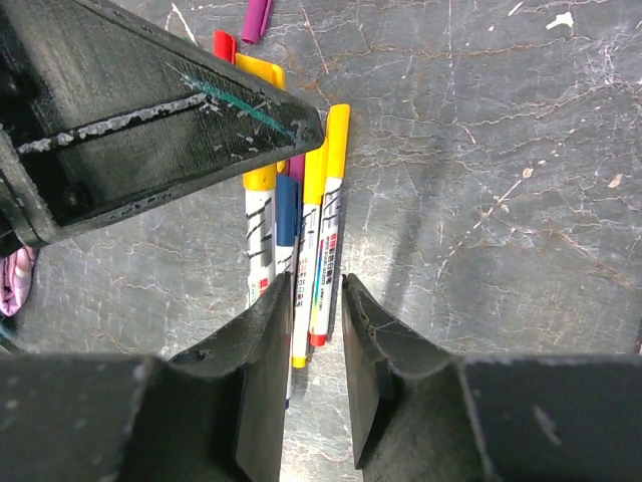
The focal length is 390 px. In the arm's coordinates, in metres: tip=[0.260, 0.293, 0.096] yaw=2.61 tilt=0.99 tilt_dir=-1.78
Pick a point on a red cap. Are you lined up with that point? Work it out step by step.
Red cap: pixel (224, 40)
Spot straight below the gripper: (379, 275)
Gap right in the image ~ -0.099 m
Gap up in the image ~ 0.151 m
Image right, in the arm's axes = (cos(yaw), sin(yaw)) = (cos(2.61), sin(2.61)) = (-0.862, 0.507)
Image up, in the arm's axes = (-sin(yaw), cos(yaw)) = (-0.507, -0.862)
Move = gap right * image right + gap up * image up = -0.099 * (-0.862, 0.507) + 0.151 * (-0.507, -0.862) = (0.009, -0.180) m
Goal = tip + move = (0.260, 0.293) + (0.009, -0.180) = (0.269, 0.113) m
Length of the move = sqrt(0.009**2 + (-0.180)**2) = 0.180 m
Lined up (within 0.02 m)? 0.180 >= 0.02, so no
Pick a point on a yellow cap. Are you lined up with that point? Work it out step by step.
Yellow cap: pixel (339, 112)
Spot straight below the gripper: (379, 275)
Gap right in the image ~ -0.019 m
Gap up in the image ~ 0.092 m
Image right, in the arm's axes = (cos(yaw), sin(yaw)) = (cos(2.61), sin(2.61)) = (-0.862, 0.507)
Image up, in the arm's axes = (-sin(yaw), cos(yaw)) = (-0.507, -0.862)
Move = gap right * image right + gap up * image up = -0.019 * (-0.862, 0.507) + 0.092 * (-0.507, -0.862) = (-0.030, -0.089) m
Goal = tip + move = (0.260, 0.293) + (-0.030, -0.089) = (0.230, 0.204) m
Length of the move = sqrt((-0.030)**2 + (-0.089)**2) = 0.094 m
Lined up (within 0.02 m)? 0.094 >= 0.02, so no
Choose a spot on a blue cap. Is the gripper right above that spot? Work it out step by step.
Blue cap: pixel (288, 200)
Spot straight below the gripper: (379, 275)
Gap right in the image ~ -0.047 m
Gap up in the image ~ 0.043 m
Image right, in the arm's axes = (cos(yaw), sin(yaw)) = (cos(2.61), sin(2.61)) = (-0.862, 0.507)
Image up, in the arm's axes = (-sin(yaw), cos(yaw)) = (-0.507, -0.862)
Move = gap right * image right + gap up * image up = -0.047 * (-0.862, 0.507) + 0.043 * (-0.507, -0.862) = (0.019, -0.061) m
Goal = tip + move = (0.260, 0.293) + (0.019, -0.061) = (0.279, 0.232) m
Length of the move = sqrt(0.019**2 + (-0.061)**2) = 0.064 m
Lined up (within 0.02 m)? 0.064 >= 0.02, so no
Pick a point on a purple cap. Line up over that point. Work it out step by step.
Purple cap: pixel (255, 25)
Spot straight below the gripper: (379, 275)
Gap right in the image ~ -0.076 m
Gap up in the image ~ 0.157 m
Image right, in the arm's axes = (cos(yaw), sin(yaw)) = (cos(2.61), sin(2.61)) = (-0.862, 0.507)
Image up, in the arm's axes = (-sin(yaw), cos(yaw)) = (-0.507, -0.862)
Move = gap right * image right + gap up * image up = -0.076 * (-0.862, 0.507) + 0.157 * (-0.507, -0.862) = (-0.014, -0.174) m
Goal = tip + move = (0.260, 0.293) + (-0.014, -0.174) = (0.246, 0.119) m
Length of the move = sqrt((-0.014)**2 + (-0.174)**2) = 0.175 m
Lined up before moving (within 0.02 m)? 0.175 >= 0.02, so no
